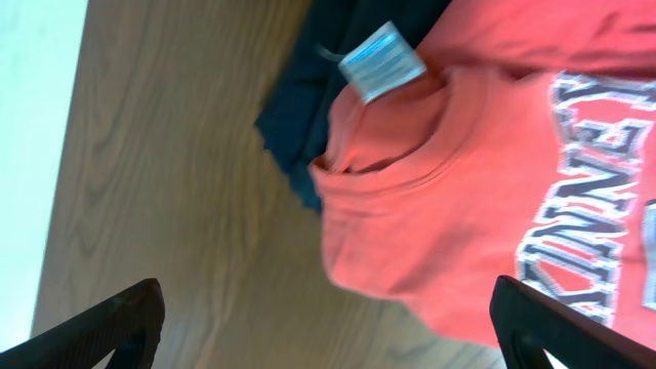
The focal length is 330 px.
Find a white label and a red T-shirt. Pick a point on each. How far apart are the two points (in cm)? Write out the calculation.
White label: at (381, 66), depth ≈ 17.4 cm
Red T-shirt: at (484, 173), depth ≈ 17.6 cm
Offset across the image ≈ 7.9 cm
Depth offset = 17.6 − 17.4 = 0.2 cm
Distance = √(offset across the image² + depth offset²) = √(7.9² + 0.2²) = 7.9 cm
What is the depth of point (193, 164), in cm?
40.5
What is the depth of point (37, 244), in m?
0.535
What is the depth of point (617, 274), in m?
0.169
